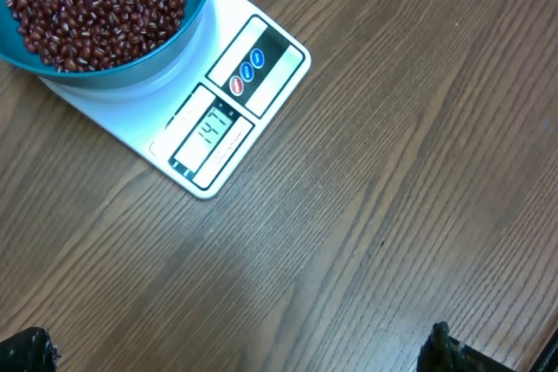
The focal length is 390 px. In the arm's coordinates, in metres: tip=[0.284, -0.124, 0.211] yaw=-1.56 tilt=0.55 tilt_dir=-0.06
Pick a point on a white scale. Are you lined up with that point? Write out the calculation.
White scale: pixel (191, 116)
Where the gripper would land: (228, 281)
Error right in the picture ≈ -0.032 m
Error up in the picture ≈ 0.128 m
Picture right, in the arm's axes = (cos(yaw), sin(yaw)) = (cos(-1.56), sin(-1.56)) = (0.011, -1.000)
Picture up, in the arm's axes = (-sin(yaw), cos(yaw)) = (1.000, 0.011)
Move = error right · picture right + error up · picture up = -0.032 · (0.011, -1.000) + 0.128 · (1.000, 0.011) = (0.128, 0.033) m
Target = tip + move = (0.284, -0.124) + (0.128, 0.033) = (0.412, -0.091) m
Distance to move = √(0.128² + 0.033²) = 0.132 m
Lined up (within 0.02 m)? 0.132 ≥ 0.02, so no
